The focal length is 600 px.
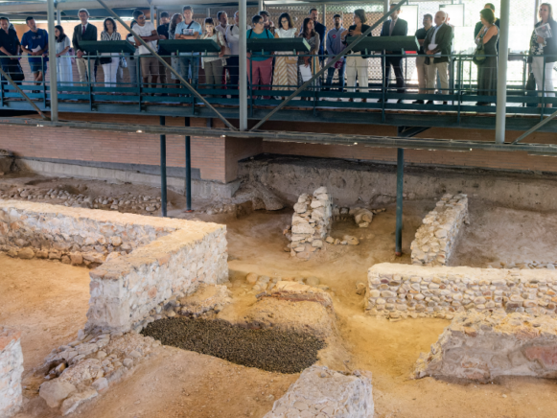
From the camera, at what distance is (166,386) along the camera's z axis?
579 centimetres

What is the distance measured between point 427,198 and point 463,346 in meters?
6.45

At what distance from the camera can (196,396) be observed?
5.60 metres

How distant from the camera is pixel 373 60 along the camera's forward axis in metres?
13.4

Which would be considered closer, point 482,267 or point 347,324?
point 347,324

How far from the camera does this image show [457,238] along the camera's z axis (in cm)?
1096

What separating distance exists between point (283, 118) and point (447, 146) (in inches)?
165

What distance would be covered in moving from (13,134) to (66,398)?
43.6 ft

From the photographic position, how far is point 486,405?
6.26 m

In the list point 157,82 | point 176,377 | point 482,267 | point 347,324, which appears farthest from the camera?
point 157,82

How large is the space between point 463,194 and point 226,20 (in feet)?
19.2

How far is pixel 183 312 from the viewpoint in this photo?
7642 mm

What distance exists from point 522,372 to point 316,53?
22.6 feet

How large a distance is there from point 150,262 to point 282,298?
6.78 feet

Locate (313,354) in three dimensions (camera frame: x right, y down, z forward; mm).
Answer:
(388, 1590, 6578)

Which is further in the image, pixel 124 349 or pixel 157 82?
pixel 157 82

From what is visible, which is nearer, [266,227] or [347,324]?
[347,324]

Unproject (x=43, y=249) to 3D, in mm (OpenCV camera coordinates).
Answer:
(-3847, 667, 9783)

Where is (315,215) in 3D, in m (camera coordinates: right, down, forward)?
(0.71, 0.12, 11.43)

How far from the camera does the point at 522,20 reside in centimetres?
1291

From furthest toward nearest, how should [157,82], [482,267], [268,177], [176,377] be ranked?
[268,177] > [157,82] > [482,267] > [176,377]

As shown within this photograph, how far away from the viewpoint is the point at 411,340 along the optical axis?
8.19 meters

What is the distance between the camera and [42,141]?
16.5 m
